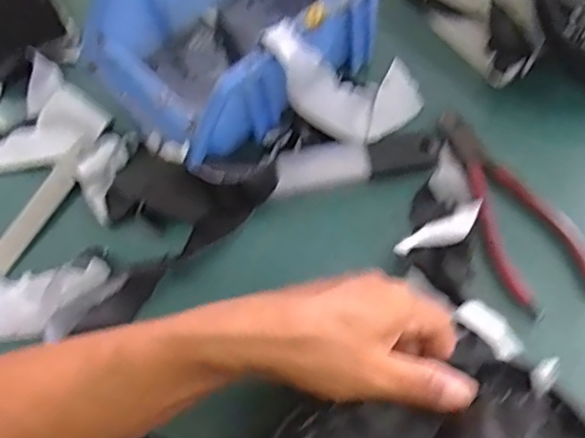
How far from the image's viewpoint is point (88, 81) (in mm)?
443

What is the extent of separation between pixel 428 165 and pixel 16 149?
275 mm

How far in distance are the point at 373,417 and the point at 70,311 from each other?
19.0 centimetres

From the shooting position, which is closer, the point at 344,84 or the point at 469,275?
the point at 469,275

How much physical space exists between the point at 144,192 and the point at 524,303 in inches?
9.77

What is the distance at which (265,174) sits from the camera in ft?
1.322

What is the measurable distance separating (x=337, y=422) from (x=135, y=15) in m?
0.296

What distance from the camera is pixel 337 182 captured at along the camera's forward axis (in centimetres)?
41.6

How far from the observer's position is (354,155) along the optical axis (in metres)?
0.419

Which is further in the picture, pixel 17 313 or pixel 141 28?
pixel 141 28

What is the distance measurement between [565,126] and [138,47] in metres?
0.305

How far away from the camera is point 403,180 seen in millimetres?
413

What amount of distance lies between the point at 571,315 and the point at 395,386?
151 millimetres

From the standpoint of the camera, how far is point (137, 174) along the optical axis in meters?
0.415

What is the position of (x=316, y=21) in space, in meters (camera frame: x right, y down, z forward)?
(0.017, -0.116, 0.381)

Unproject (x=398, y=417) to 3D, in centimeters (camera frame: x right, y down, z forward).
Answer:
(5.4, 10.0, 30.5)

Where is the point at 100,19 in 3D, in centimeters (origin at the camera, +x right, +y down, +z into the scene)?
(-11.7, -12.4, 42.3)

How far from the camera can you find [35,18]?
0.476m

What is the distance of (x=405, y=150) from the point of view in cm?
41.7

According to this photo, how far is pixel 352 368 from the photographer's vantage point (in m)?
0.289

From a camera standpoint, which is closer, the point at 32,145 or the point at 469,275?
the point at 469,275
